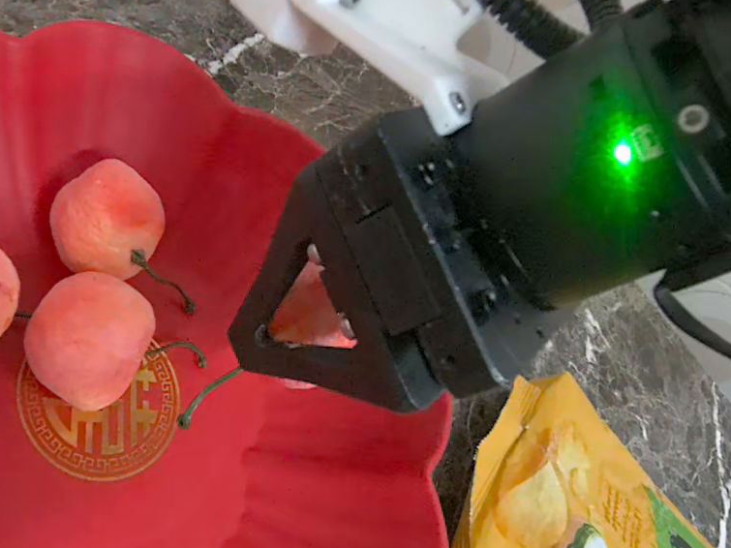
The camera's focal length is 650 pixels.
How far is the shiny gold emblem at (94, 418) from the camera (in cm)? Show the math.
Actual span: about 5.5 cm
Edges: (22, 424), (178, 413)
Apparent span = sqrt((178 - 22)^2 + (424 - 413)^2) = 156 px
Distance from the camera = focal length * actual span / apparent span = 650 * 5.5 / 156 = 22.9 cm
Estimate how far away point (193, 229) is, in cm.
28.7
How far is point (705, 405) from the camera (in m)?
0.473
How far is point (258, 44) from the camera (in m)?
0.403
